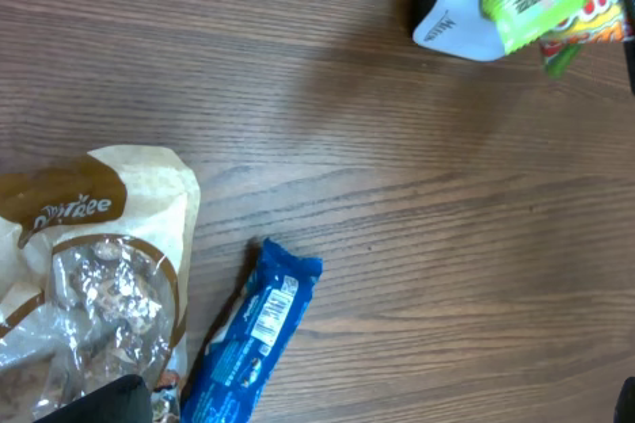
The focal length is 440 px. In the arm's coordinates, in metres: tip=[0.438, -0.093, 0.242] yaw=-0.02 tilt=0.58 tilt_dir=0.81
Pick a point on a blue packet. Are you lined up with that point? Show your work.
Blue packet: at (248, 343)
Going straight down, the gripper lands at: (237, 277)
Gap right in the image ≈ 0.004 m
Gap up in the image ≈ -0.040 m
Image right, in the arm's axes = (cos(yaw), sin(yaw)) = (cos(-0.02), sin(-0.02)) = (1.000, -0.020)
Image up, in the arm's axes = (-sin(yaw), cos(yaw)) = (0.020, 1.000)
Move = gap right × image right + gap up × image up = 0.004 × (1.000, -0.020) + (-0.040) × (0.020, 1.000) = (0.003, -0.040) m
New position = tip + move = (0.438, -0.093) + (0.003, -0.040) = (0.441, -0.133) m
Distance to move = √(0.003² + (-0.040)²) = 0.040 m
Lined up (within 0.02 m)? 0.040 ≥ 0.02, so no
